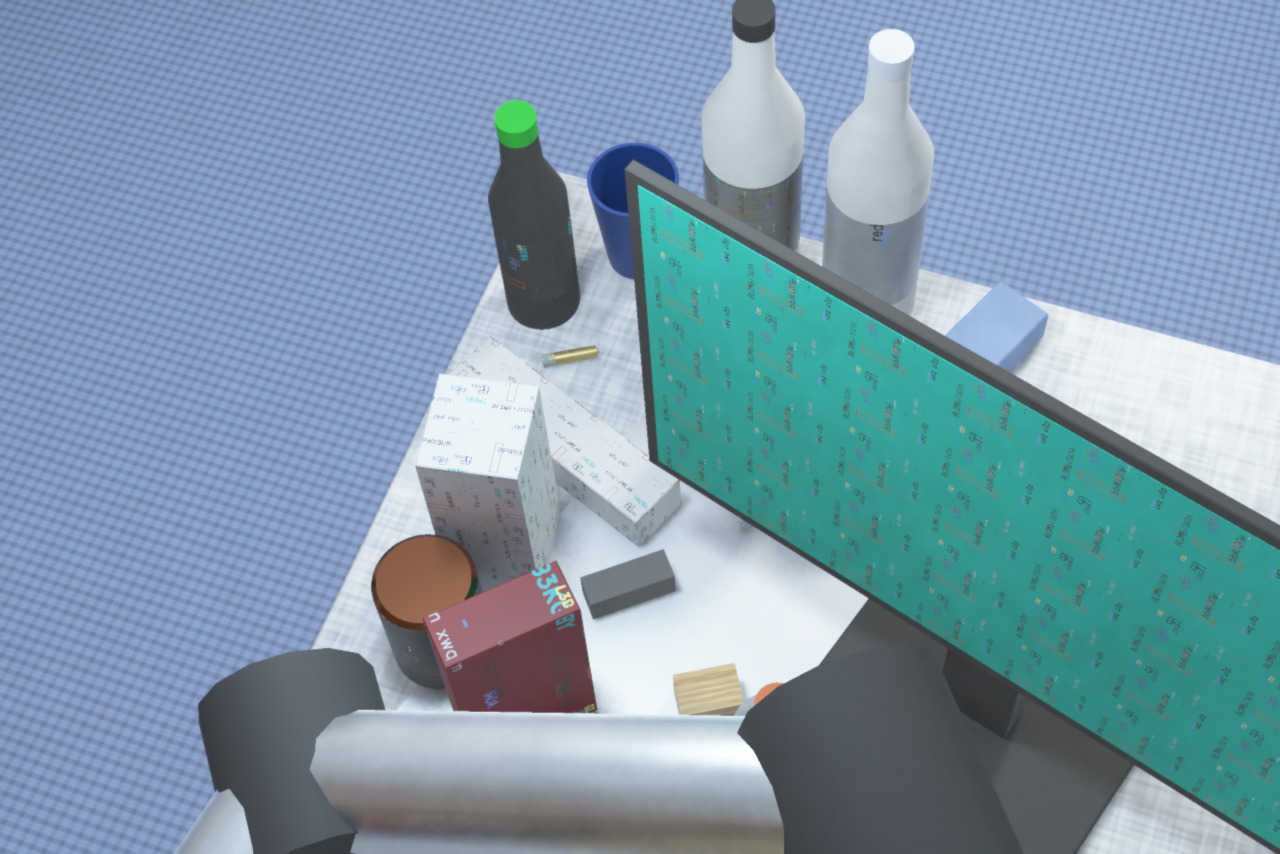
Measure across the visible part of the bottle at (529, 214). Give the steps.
Real size ≈ 5.8 cm
Edges: (492, 221), (568, 208)
Size in the image = √((568 - 492)² + (221 - 208)²) = 77 px
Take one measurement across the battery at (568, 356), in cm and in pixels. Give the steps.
Real size ≈ 4.4 cm
Edges: (542, 361), (597, 351)
Size in the image = √((597 - 542)² + (361 - 351)²) = 56 px
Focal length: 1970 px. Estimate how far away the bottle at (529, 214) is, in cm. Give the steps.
Distance = focal length · real size / size in the image = 1970 · 5.8 / 77 = 148.4 cm
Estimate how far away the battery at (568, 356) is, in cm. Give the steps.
Distance = focal length · real size / size in the image = 1970 · 4.4 / 56 = 154.8 cm
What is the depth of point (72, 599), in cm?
234.9
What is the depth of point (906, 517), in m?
1.20
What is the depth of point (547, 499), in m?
1.43
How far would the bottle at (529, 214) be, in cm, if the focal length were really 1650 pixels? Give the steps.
Distance = focal length · real size / size in the image = 1650 · 5.8 / 77 = 124.3 cm
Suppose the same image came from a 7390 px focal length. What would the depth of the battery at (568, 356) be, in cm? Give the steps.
Distance = focal length · real size / size in the image = 7390 · 4.4 / 56 = 580.6 cm
